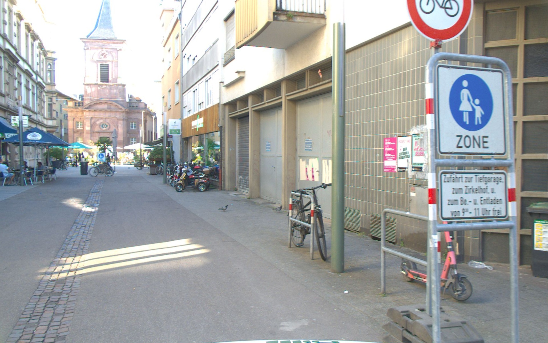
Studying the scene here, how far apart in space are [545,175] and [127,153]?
74.2 meters

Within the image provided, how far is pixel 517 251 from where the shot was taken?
652 cm

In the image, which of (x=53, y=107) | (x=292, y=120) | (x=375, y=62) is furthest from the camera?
(x=53, y=107)

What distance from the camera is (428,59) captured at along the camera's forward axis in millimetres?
7393

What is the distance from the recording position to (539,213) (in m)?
5.96

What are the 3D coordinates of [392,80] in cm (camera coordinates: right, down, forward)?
(206, -152, 833)

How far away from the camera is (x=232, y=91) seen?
19.0m

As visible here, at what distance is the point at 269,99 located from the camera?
15286 mm

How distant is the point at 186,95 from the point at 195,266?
82.7ft

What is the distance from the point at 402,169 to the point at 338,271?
260 cm

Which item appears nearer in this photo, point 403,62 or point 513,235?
point 513,235

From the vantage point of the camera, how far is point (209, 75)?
913 inches

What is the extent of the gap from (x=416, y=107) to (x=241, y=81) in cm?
1096

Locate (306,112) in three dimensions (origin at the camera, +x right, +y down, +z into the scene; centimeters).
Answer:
(79, -155, 1323)

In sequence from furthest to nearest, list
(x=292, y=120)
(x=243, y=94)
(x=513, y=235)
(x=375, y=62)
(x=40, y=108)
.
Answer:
(x=40, y=108) > (x=243, y=94) > (x=292, y=120) > (x=375, y=62) > (x=513, y=235)

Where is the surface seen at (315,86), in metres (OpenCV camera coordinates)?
(0.93, -1.96, 11.55)

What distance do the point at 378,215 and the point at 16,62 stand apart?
3445 centimetres

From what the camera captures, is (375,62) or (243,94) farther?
(243,94)

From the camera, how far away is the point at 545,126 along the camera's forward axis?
6372mm

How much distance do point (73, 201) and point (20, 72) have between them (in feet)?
83.6

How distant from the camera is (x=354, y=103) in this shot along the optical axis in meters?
9.66

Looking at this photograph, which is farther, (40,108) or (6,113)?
(40,108)

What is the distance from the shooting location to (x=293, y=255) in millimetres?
7350
